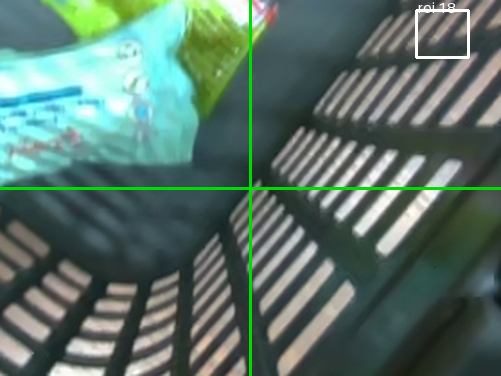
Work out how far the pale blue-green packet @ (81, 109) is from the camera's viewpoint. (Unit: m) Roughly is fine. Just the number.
0.30

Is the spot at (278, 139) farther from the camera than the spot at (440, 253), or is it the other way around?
spot at (278, 139)

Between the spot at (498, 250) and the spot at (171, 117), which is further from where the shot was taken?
spot at (171, 117)

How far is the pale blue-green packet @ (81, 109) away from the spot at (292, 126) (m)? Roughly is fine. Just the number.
0.12

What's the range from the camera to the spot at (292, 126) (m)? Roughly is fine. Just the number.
0.34

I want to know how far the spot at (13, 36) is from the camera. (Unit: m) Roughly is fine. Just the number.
0.33

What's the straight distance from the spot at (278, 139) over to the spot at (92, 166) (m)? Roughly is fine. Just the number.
0.11

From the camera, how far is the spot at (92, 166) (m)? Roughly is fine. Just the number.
0.33

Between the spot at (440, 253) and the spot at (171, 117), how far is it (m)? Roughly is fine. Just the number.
0.22

